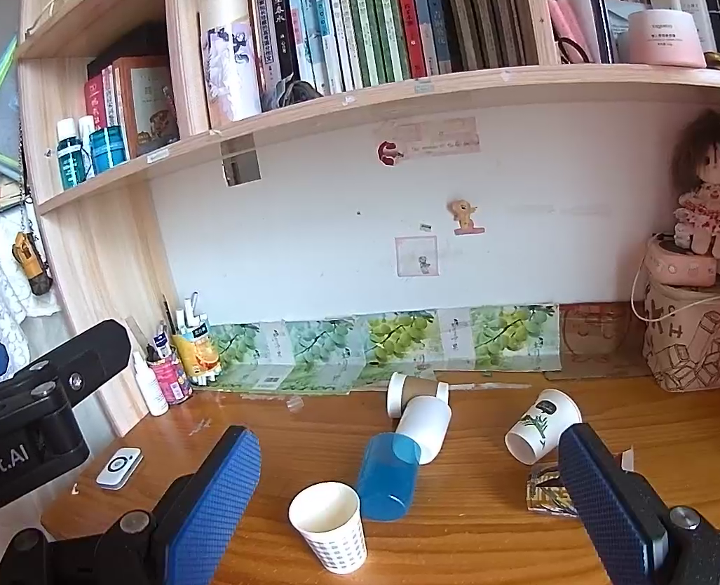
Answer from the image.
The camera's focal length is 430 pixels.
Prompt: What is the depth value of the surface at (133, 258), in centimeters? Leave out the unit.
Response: 80.9

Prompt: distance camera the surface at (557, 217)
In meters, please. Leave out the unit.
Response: 0.639

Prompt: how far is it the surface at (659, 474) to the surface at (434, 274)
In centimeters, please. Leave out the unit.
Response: 48.1

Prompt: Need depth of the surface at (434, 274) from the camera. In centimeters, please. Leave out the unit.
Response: 73.7

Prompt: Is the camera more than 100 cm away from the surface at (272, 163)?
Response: No.

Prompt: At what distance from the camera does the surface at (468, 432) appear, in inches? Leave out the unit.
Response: 22.7

